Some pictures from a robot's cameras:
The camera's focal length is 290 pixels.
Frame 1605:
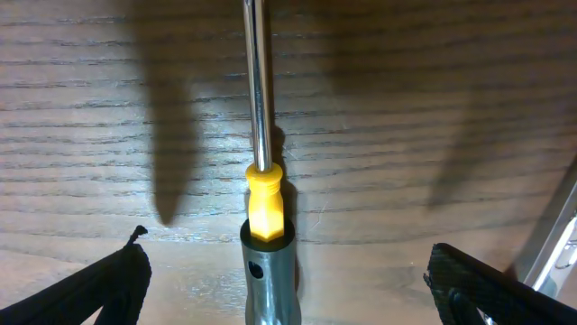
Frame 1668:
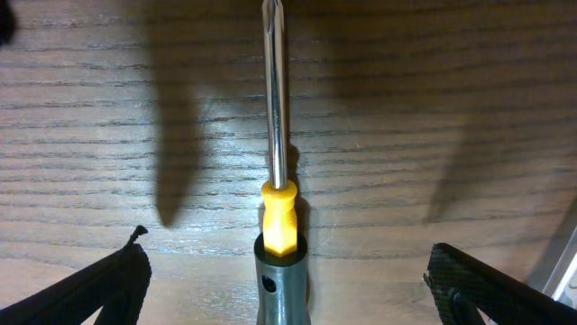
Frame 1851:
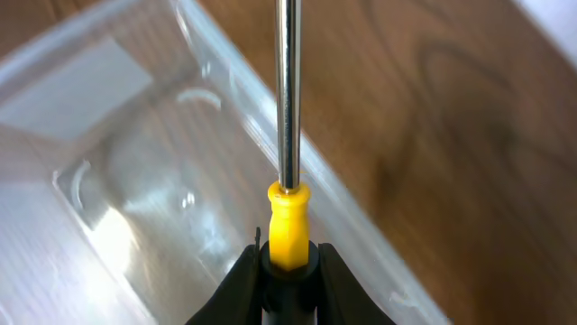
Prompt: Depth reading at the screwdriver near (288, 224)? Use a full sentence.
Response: The screwdriver near (288, 224) has a depth from the camera of 3.0 inches.

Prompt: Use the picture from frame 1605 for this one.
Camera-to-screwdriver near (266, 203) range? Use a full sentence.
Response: The screwdriver near (266, 203) has a depth from the camera of 3.4 inches.

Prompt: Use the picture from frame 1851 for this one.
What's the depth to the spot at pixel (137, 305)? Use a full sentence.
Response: Along the camera's viewing axis, the spot at pixel (137, 305) is 9.3 inches out.

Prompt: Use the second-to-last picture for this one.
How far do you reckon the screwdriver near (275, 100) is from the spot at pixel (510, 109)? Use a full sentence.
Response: The vector from the screwdriver near (275, 100) to the spot at pixel (510, 109) has a length of 2.6 inches.

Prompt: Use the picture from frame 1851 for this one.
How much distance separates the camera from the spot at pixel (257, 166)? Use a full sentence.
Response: From the lens, the spot at pixel (257, 166) is about 9.9 inches away.

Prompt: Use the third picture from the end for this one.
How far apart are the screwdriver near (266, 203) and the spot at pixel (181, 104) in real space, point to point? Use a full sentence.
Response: Measured point to point, the screwdriver near (266, 203) and the spot at pixel (181, 104) are 1.4 inches apart.

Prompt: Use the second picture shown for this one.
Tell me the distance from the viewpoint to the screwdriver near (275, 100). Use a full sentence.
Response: From the lens, the screwdriver near (275, 100) is about 3.1 inches away.

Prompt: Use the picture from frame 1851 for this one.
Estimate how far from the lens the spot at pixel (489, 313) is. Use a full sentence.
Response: From the look of it, the spot at pixel (489, 313) is 9.8 inches from the camera.

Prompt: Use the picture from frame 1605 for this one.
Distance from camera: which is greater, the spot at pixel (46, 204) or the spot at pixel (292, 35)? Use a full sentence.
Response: Between the spot at pixel (46, 204) and the spot at pixel (292, 35), the object deeper in the scene is the spot at pixel (46, 204).

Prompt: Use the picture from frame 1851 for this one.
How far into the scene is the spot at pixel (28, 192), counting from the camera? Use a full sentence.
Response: The distance between the lens and the spot at pixel (28, 192) is 9.4 inches.

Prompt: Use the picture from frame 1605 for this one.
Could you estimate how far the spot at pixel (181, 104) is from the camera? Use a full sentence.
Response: The camera sees the spot at pixel (181, 104) at a depth of 3.2 inches.

